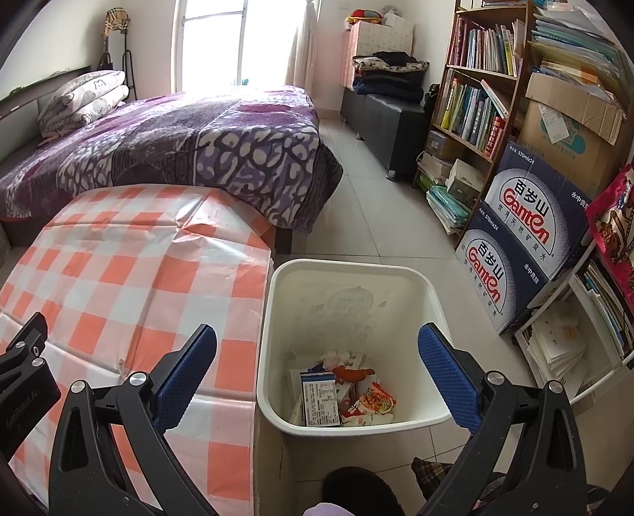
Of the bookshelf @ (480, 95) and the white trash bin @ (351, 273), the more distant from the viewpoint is the bookshelf.
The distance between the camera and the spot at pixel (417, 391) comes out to 300 millimeters.
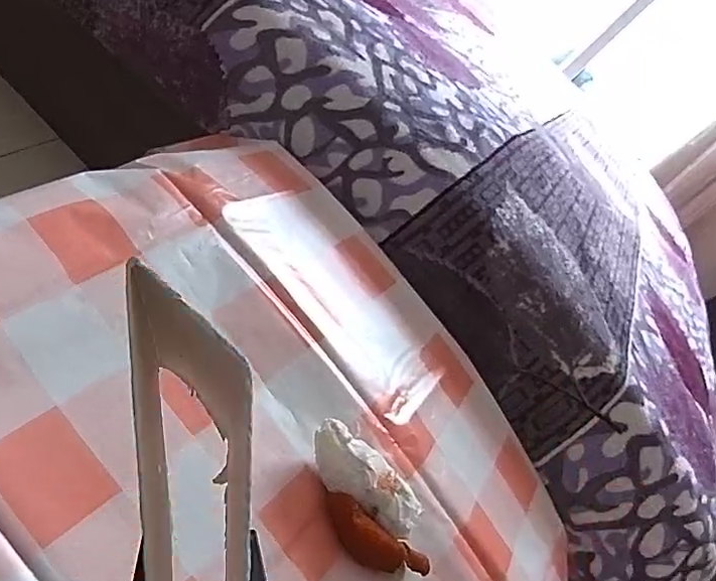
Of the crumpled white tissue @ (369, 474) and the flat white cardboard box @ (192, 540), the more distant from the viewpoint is the crumpled white tissue.
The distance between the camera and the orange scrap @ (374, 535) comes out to 349 millimeters.
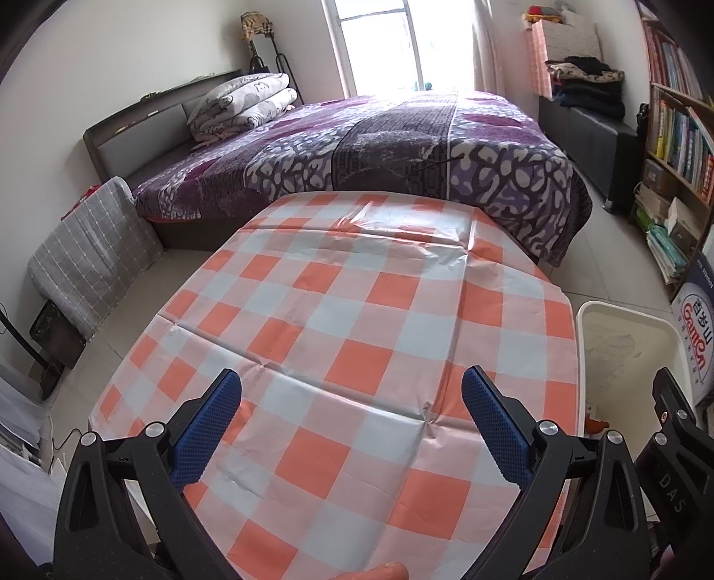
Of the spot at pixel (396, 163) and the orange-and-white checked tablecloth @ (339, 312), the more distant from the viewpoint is the spot at pixel (396, 163).
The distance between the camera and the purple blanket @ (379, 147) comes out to 524 millimeters.
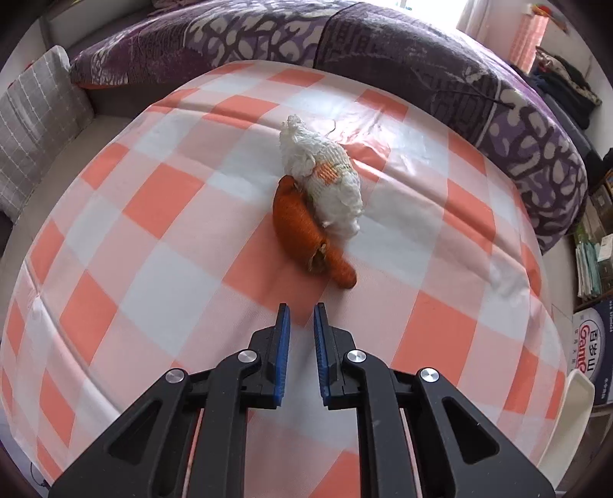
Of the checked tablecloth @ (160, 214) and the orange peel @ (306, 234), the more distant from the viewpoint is the checked tablecloth.
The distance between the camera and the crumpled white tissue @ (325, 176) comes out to 127 millimeters.
